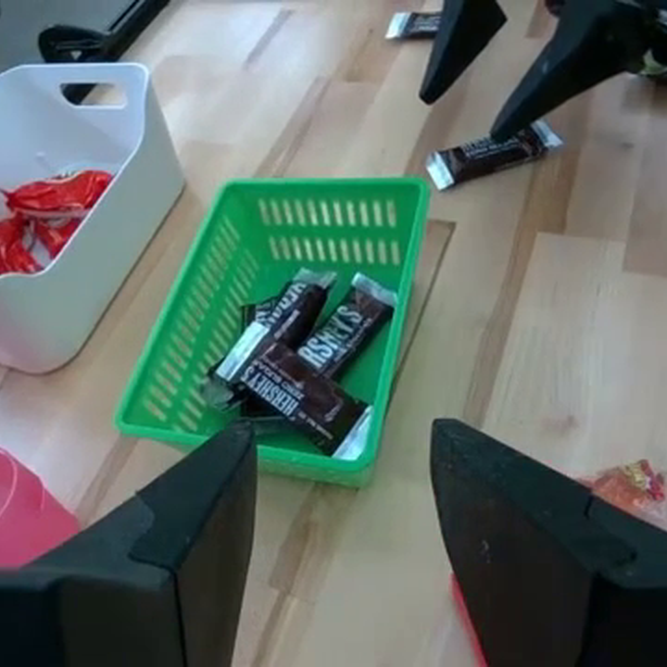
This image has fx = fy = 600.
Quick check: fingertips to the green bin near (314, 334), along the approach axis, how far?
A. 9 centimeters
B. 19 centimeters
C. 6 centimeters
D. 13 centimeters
B.
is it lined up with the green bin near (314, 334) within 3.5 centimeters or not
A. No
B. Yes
A.
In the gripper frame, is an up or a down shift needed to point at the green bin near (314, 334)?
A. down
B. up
A.
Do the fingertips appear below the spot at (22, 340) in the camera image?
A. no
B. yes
B.
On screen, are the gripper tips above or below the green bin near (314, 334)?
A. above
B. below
B.
